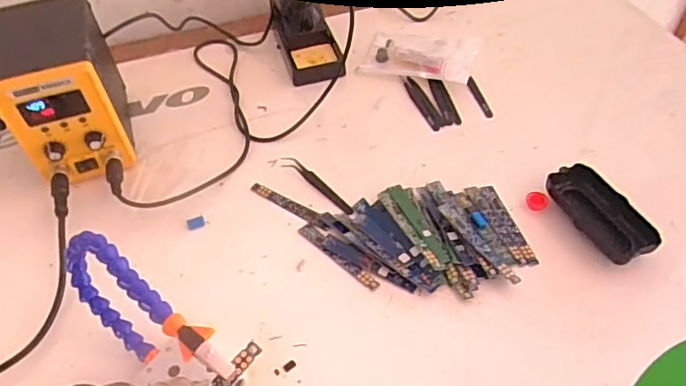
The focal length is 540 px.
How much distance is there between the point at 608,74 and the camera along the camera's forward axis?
2.183 feet

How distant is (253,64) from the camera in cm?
71.1

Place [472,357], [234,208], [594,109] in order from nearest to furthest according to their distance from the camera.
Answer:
1. [472,357]
2. [234,208]
3. [594,109]

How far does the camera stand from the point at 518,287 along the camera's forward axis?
48.2cm

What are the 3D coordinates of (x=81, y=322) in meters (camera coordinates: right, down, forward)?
(-0.233, 0.115, 0.480)

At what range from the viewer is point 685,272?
1.606ft

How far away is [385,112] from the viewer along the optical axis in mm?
648

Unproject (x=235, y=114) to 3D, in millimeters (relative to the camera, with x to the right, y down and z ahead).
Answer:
(-130, -95, 648)

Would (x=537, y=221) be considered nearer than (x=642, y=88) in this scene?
Yes

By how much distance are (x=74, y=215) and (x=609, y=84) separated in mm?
621

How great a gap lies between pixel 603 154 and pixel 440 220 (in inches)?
8.25

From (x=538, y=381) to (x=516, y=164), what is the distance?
236 millimetres

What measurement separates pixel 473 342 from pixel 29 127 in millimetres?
461

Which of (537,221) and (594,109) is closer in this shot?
(537,221)

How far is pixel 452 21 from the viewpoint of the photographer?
2.499 feet

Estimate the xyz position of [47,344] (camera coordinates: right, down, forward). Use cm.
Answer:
(-25.5, 13.1, 46.5)

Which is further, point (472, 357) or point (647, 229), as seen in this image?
point (647, 229)

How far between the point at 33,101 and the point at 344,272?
1.099 feet

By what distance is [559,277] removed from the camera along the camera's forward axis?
491 mm

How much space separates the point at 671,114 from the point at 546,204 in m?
0.21

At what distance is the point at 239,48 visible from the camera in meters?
0.74

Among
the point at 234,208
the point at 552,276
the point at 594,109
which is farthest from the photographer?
the point at 594,109

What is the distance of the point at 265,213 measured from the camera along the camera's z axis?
555mm
